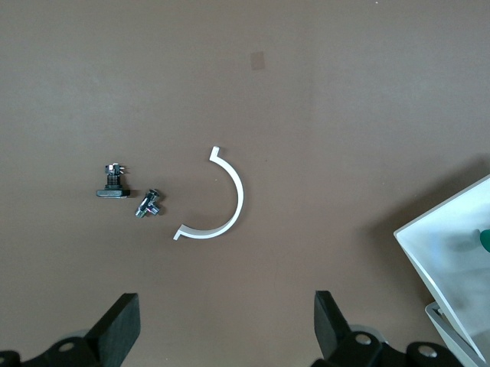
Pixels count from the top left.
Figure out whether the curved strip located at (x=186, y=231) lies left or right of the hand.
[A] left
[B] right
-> A
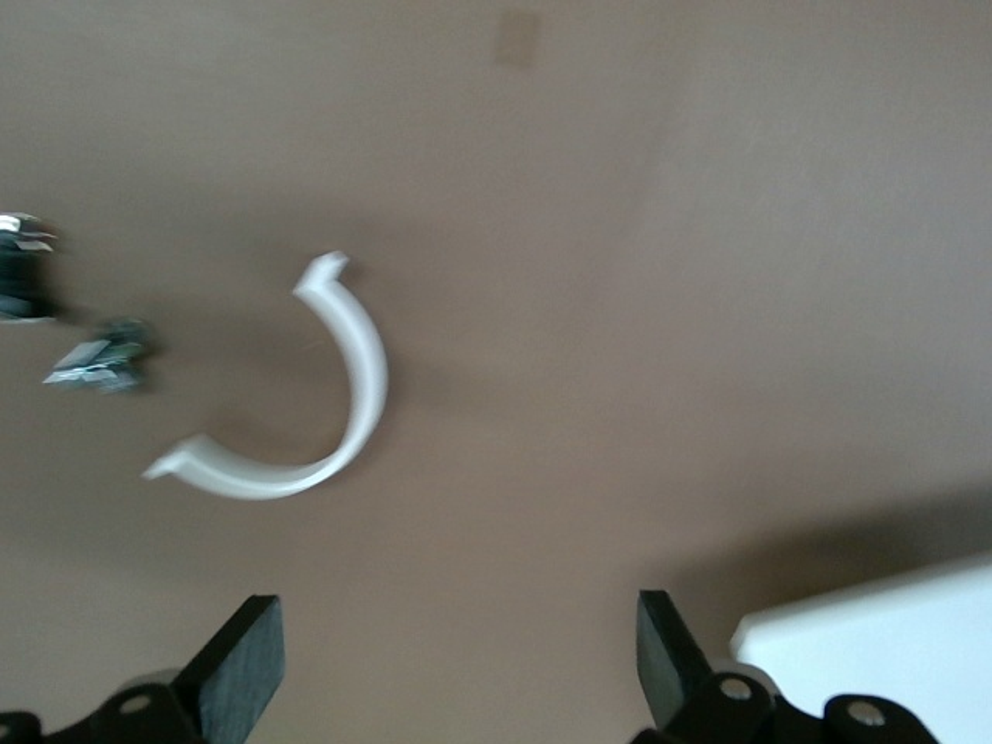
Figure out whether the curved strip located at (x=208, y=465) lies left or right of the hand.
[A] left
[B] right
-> A
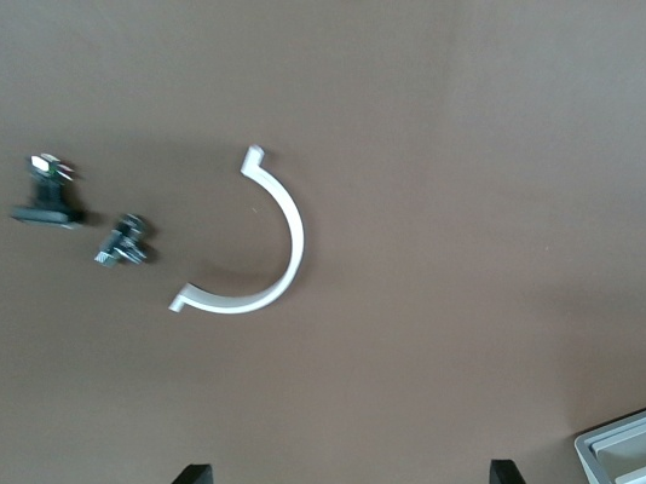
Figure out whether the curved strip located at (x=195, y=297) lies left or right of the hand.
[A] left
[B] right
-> A
